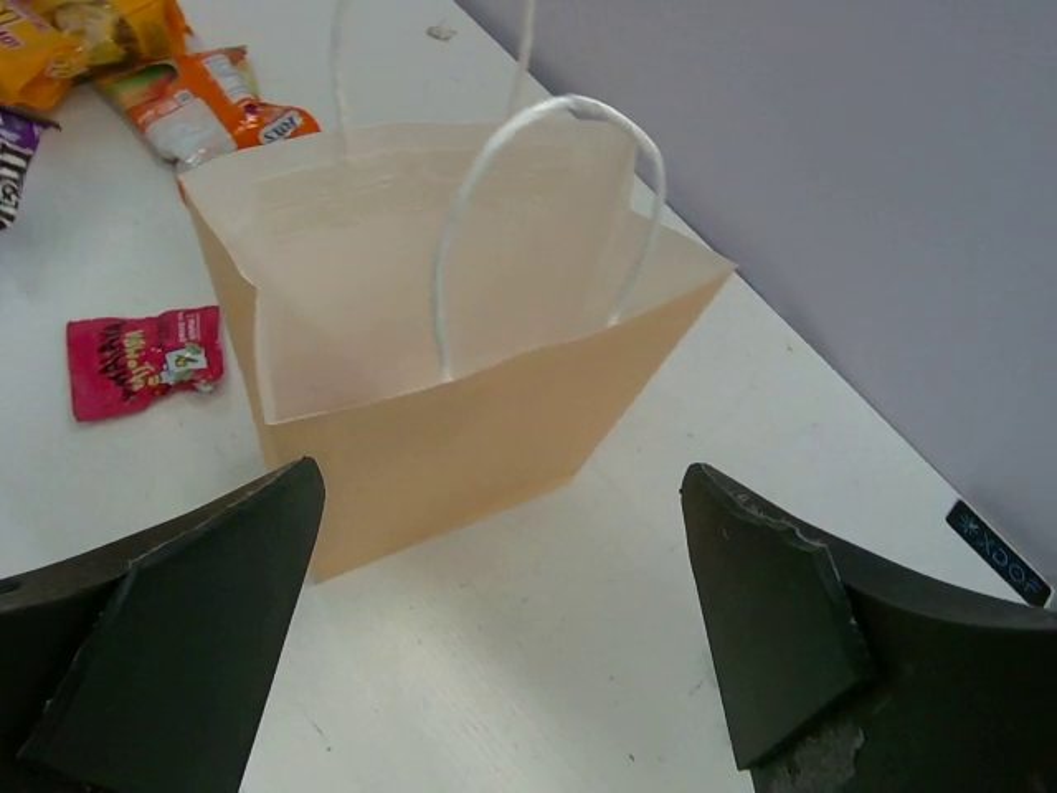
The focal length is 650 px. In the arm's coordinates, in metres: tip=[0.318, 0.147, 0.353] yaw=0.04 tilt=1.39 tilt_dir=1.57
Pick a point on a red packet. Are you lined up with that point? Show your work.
Red packet: pixel (126, 362)
Going straight down, the gripper lands at: (403, 660)
Error right in the image ≈ -0.223 m
Error up in the image ≈ 0.194 m
Image right, in the arm's axes = (cos(yaw), sin(yaw)) = (cos(0.04), sin(0.04)) = (0.999, 0.040)
Image up, in the arm's axes = (-sin(yaw), cos(yaw)) = (-0.040, 0.999)
Move = error right × image right + error up × image up = -0.223 × (0.999, 0.040) + 0.194 × (-0.040, 0.999) = (-0.231, 0.185) m
Goal = tip + move = (0.318, 0.147) + (-0.231, 0.185) = (0.087, 0.332) m
Distance to move = √((-0.231)² + 0.185²) = 0.296 m
Lined up (within 0.02 m)? 0.296 ≥ 0.02, so no
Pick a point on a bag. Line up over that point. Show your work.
Bag: pixel (483, 296)
Going straight down, the gripper lands at: (403, 660)
Error right in the image ≈ 0.020 m
Error up in the image ≈ 0.202 m
Image right, in the arm's axes = (cos(yaw), sin(yaw)) = (cos(0.04), sin(0.04)) = (0.999, 0.040)
Image up, in the arm's axes = (-sin(yaw), cos(yaw)) = (-0.040, 0.999)
Move = error right × image right + error up × image up = 0.020 × (0.999, 0.040) + 0.202 × (-0.040, 0.999) = (0.012, 0.203) m
Goal = tip + move = (0.318, 0.147) + (0.012, 0.203) = (0.330, 0.350) m
Distance to move = √(0.012² + 0.203²) = 0.203 m
Already lined up (within 0.02 m)? 0.203 ≥ 0.02, so no
